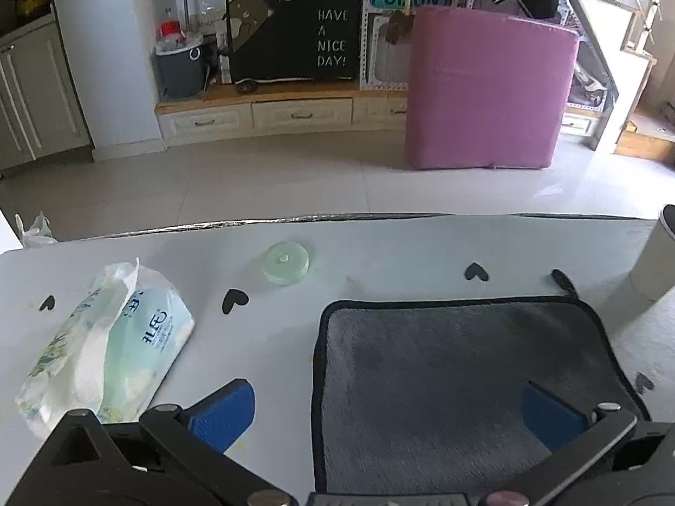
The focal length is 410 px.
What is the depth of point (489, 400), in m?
0.33
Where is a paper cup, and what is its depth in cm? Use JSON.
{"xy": [655, 266], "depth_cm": 40.2}
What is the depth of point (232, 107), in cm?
169.4
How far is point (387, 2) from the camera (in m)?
1.40
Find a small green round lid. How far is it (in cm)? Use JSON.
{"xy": [285, 261], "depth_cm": 40.8}
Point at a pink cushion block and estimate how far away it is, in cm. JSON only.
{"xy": [489, 78], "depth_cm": 150.5}
